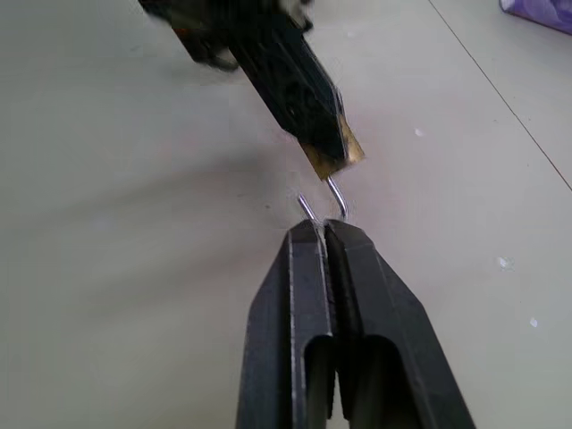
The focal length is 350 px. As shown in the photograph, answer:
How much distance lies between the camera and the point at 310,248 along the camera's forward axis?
0.076 metres

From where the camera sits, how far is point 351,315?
0.205 ft

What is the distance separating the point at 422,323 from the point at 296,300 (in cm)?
2.3

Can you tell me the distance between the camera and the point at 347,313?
64mm

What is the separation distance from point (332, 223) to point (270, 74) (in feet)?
0.264

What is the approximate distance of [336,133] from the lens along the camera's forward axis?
13.7cm

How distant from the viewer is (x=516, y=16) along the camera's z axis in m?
0.313

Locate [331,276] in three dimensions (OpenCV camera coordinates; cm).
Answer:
(1.0, 1.3, 7.4)

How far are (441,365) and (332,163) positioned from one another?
0.326 ft

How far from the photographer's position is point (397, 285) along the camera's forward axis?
0.067 m

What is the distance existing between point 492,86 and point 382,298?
0.269m

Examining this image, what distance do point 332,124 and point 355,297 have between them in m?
0.088

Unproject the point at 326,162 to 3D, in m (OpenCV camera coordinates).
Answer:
(0.019, -0.021, 0.148)

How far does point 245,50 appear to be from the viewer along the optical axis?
14.0 cm

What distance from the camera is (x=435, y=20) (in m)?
0.273

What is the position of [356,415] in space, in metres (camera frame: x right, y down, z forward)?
(0.014, 0.038, 0.066)

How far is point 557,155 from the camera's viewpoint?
0.247m
